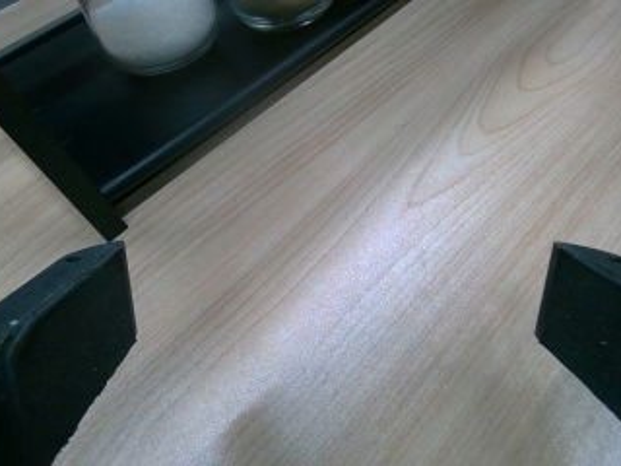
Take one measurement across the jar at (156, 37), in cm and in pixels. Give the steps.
Physical size: about 5.6 cm
Edge pixels: (98, 37), (212, 37)
Size in the image = 212 - 98 = 114 px
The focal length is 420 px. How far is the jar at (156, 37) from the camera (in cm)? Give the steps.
Distance from the camera = focal length * physical size / size in the image = 420 * 5.6 / 114 = 20.6 cm
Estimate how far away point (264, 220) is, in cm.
15.7
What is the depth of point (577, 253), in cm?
7.6
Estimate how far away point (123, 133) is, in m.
0.194
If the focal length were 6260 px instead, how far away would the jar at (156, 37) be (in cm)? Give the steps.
Distance from the camera = focal length * physical size / size in the image = 6260 * 5.6 / 114 = 307.5 cm
